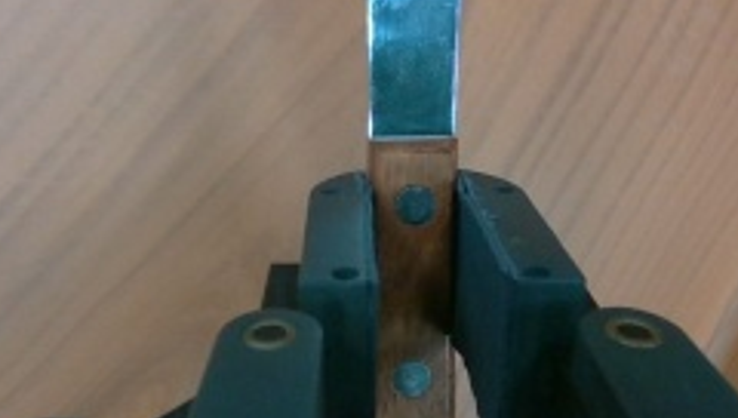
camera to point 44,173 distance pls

Maybe 12.8 cm.

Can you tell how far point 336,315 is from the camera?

Looks like 7.5 cm.

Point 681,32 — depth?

Point 681,32 sits about 18.0 cm away.

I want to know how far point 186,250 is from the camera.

Point 186,250 sits about 13.6 cm away.

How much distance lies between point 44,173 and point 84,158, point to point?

Approximately 0.8 cm.

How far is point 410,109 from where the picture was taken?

The depth is 9.1 cm.

